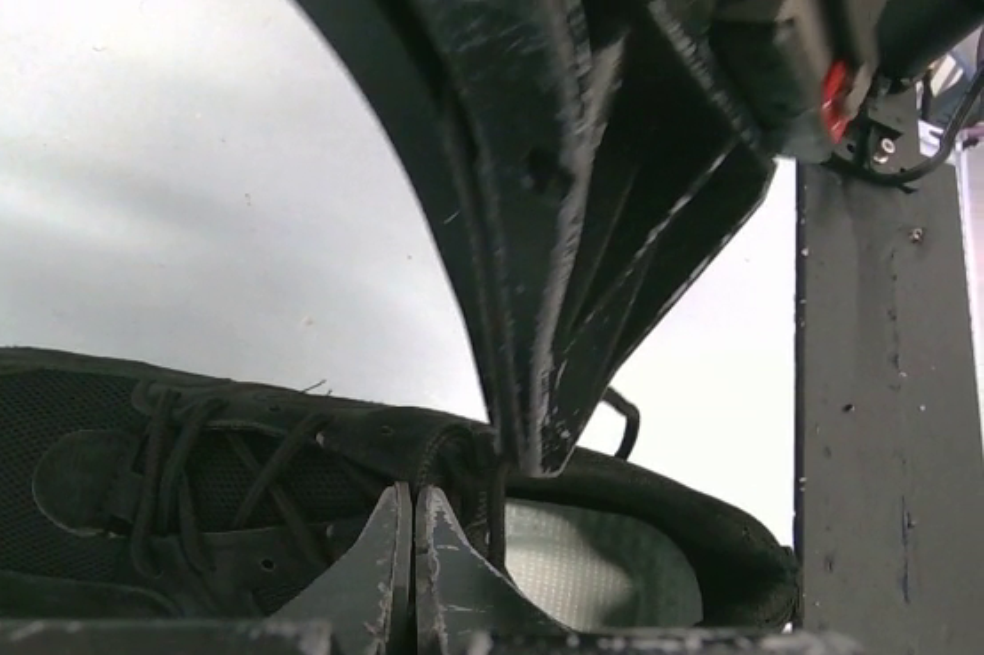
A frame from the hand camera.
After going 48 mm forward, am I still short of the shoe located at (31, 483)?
no
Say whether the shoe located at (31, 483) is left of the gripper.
yes
